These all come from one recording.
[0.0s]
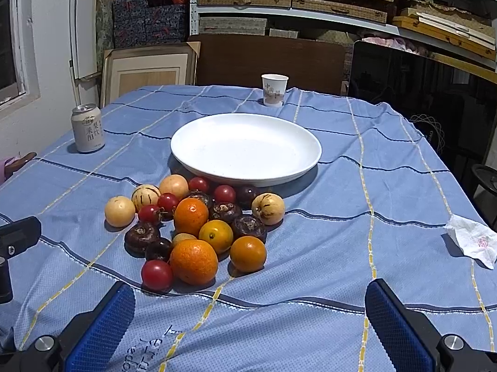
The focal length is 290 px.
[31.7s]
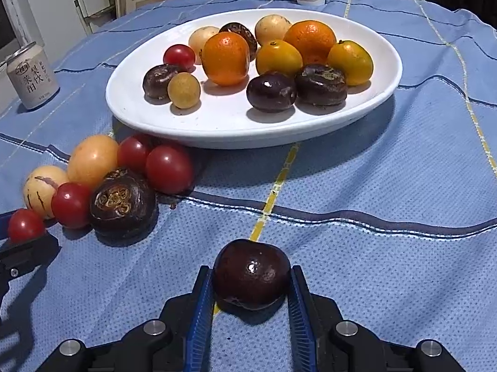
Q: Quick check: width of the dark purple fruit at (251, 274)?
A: 0.031 m
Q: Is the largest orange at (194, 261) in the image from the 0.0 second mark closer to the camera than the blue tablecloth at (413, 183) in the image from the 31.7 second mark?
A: no
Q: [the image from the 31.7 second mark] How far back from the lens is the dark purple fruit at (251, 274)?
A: 0.109 m
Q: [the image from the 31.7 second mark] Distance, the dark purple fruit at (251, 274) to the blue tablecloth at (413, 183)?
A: 0.116 m
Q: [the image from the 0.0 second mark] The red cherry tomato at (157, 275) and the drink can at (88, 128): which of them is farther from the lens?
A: the drink can
